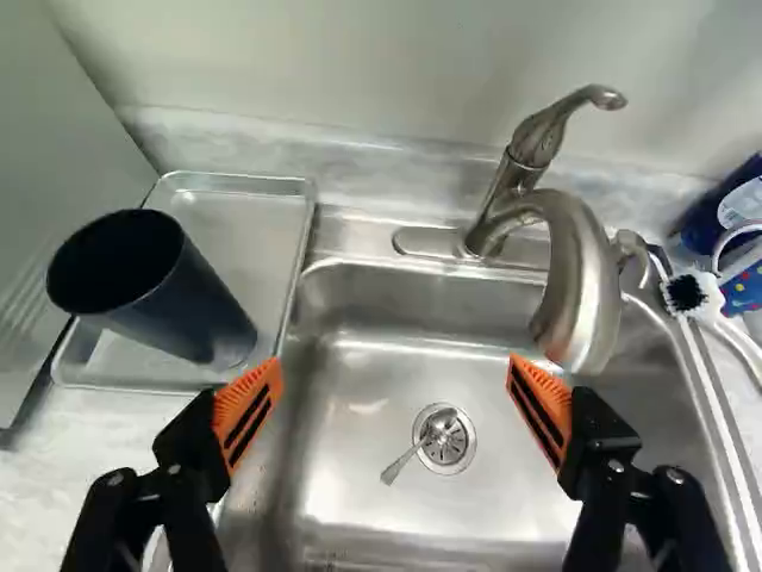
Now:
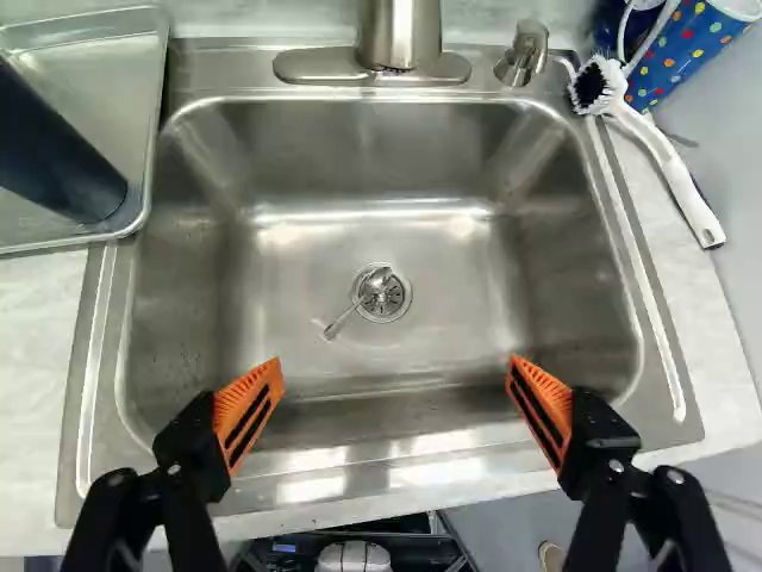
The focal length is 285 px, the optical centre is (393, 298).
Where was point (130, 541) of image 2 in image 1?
on the gripper
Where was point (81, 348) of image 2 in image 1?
hidden
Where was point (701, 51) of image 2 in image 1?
out of view
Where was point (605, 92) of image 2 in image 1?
[703, 304]
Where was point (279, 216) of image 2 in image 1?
[361, 343]
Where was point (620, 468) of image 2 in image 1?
on the gripper
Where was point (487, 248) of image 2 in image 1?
hidden
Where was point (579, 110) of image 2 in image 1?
[672, 311]
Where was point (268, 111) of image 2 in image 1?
[380, 273]
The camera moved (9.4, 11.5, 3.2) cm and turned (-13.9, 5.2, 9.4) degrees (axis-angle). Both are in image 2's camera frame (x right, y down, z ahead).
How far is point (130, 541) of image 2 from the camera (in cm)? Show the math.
In image 1: it moves with the camera, so can't triangulate
Depth by eye ≈ 9.6 cm
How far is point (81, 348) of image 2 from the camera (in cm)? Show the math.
In image 1: hidden, so can't triangulate
Depth by eye ≈ 26.5 cm
